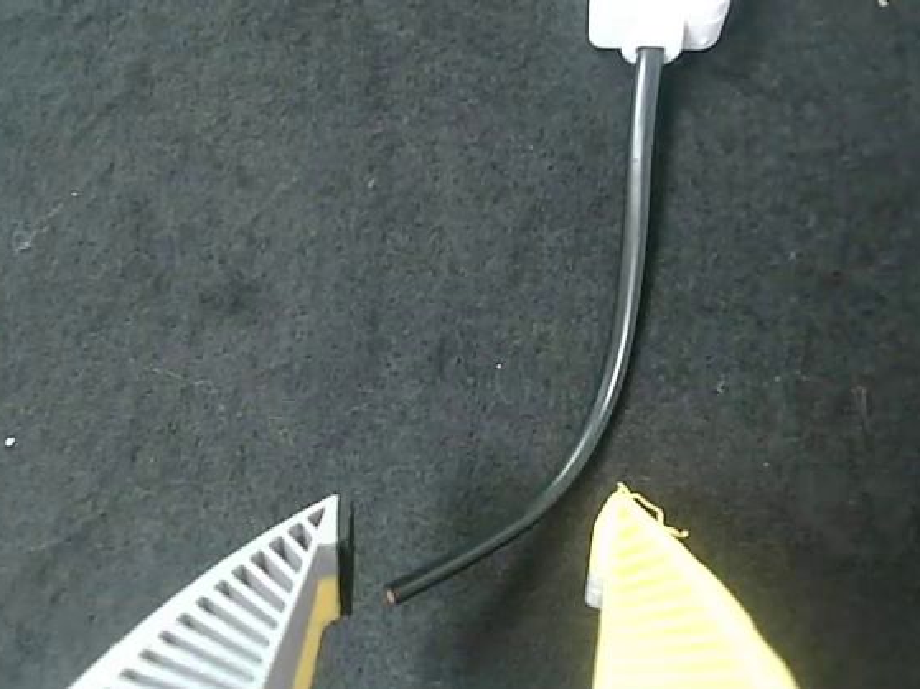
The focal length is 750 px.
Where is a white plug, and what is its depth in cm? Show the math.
Position in the image: (673, 25)
Endpoints: (589, 31), (721, 31)
Apparent size = 721 - 589 = 132 px
Real size ≈ 2.6 cm
Depth = focal length · real size / apparent size = 750 · 2.6 / 132 = 14.8 cm
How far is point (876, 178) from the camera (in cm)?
14.8
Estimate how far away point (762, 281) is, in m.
0.148
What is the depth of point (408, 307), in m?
0.162
